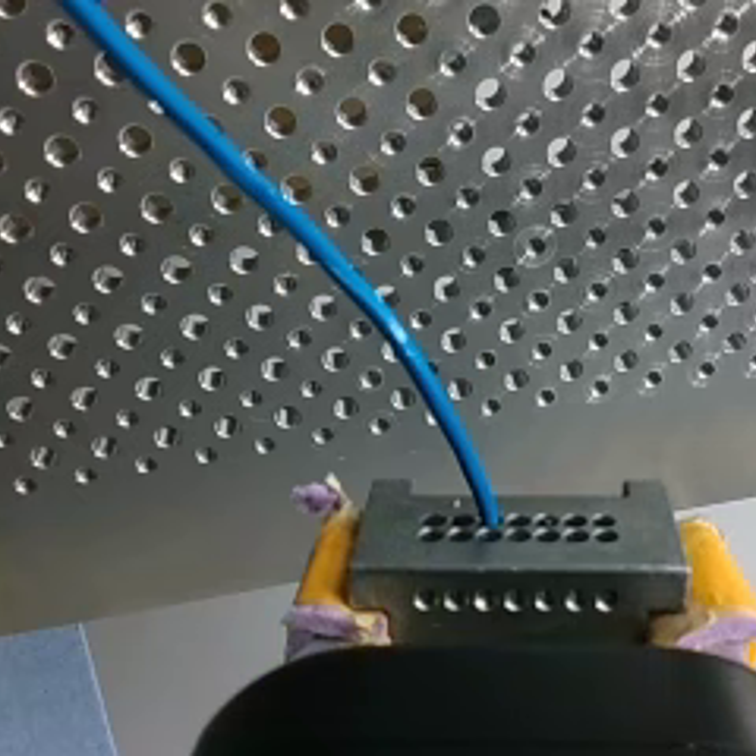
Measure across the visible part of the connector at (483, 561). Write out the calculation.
Actual size ≈ 4.3 cm
Edge pixels: (351, 560), (685, 564)
Size in the image = sqrt((685 - 351)^2 + (564 - 560)^2) = 334 px
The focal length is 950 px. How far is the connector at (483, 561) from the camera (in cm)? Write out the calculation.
Distance from the camera = focal length * actual size / size in the image = 950 * 4.3 / 334 = 12.2 cm
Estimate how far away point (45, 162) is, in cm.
26.4
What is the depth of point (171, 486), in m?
0.334
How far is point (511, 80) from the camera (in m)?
0.274
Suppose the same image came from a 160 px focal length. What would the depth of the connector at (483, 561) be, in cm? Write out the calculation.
Distance from the camera = focal length * actual size / size in the image = 160 * 4.3 / 334 = 2.1 cm
